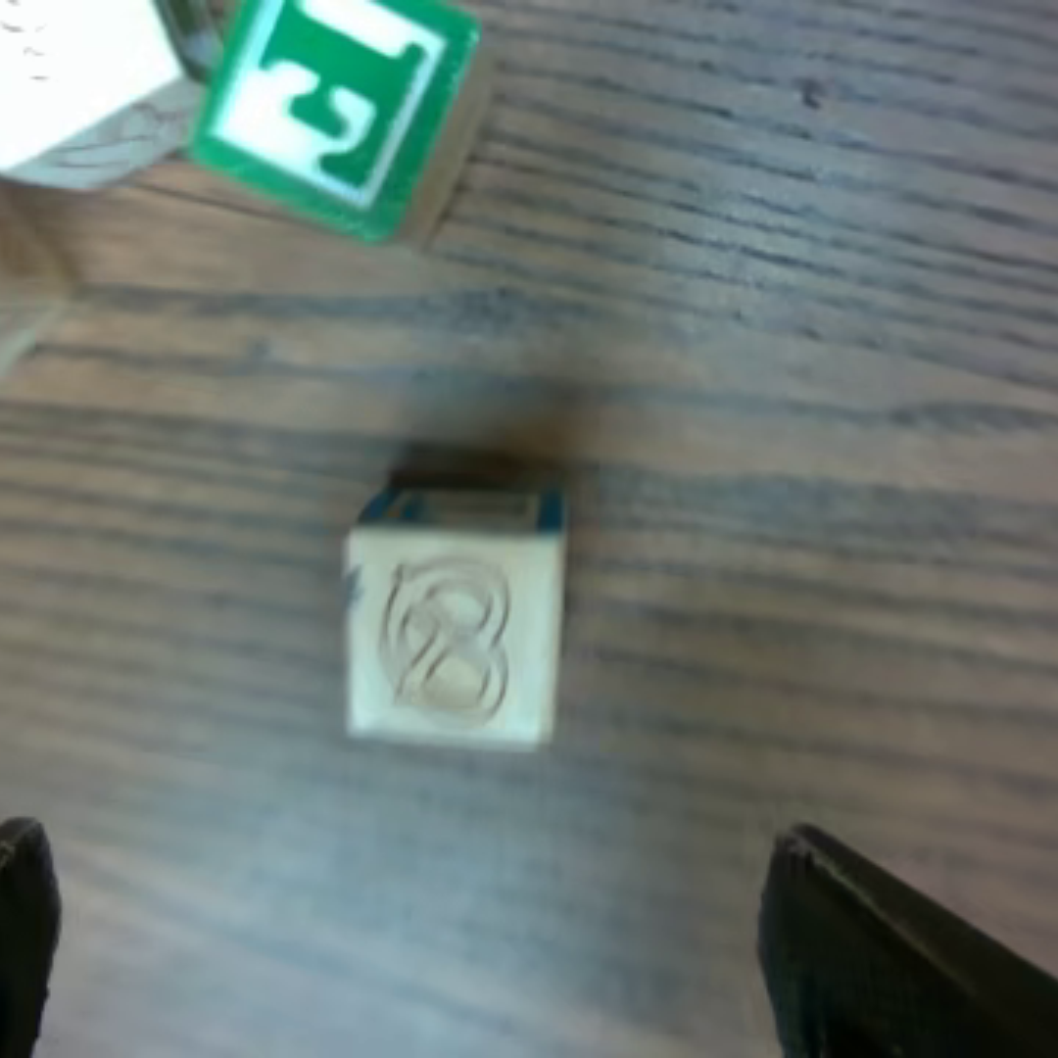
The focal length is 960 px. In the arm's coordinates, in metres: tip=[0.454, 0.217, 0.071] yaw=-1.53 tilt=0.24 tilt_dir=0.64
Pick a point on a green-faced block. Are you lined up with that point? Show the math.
Green-faced block: at (348, 89)
Where the gripper would land: (442, 708)
Gap right in the image ~ -0.013 m
Gap up in the image ~ 0.081 m
Image right, in the arm's axes = (cos(yaw), sin(yaw)) = (cos(-1.53), sin(-1.53)) = (0.041, -0.999)
Image up, in the arm's axes = (-sin(yaw), cos(yaw)) = (0.999, 0.041)
Move = gap right * image right + gap up * image up = -0.013 * (0.041, -0.999) + 0.081 * (0.999, 0.041) = (0.080, 0.016) m
Goal = tip + move = (0.454, 0.217) + (0.080, 0.016) = (0.534, 0.233) m
Length of the move = sqrt(0.080**2 + 0.016**2) = 0.082 m
Lined up (within 0.02 m)? 0.082 >= 0.02, so no
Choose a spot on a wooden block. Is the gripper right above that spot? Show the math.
Wooden block: at (69, 74)
Where the gripper would land: (442, 708)
Gap right in the image ~ -0.050 m
Gap up in the image ~ 0.083 m
Image right, in the arm's axes = (cos(yaw), sin(yaw)) = (cos(-1.53), sin(-1.53)) = (0.041, -0.999)
Image up, in the arm's axes = (-sin(yaw), cos(yaw)) = (0.999, 0.041)
Move = gap right * image right + gap up * image up = -0.050 * (0.041, -0.999) + 0.083 * (0.999, 0.041) = (0.081, 0.053) m
Goal = tip + move = (0.454, 0.217) + (0.081, 0.053) = (0.535, 0.270) m
Length of the move = sqrt(0.081**2 + 0.053**2) = 0.097 m
Lined up (within 0.02 m)? 0.097 >= 0.02, so no
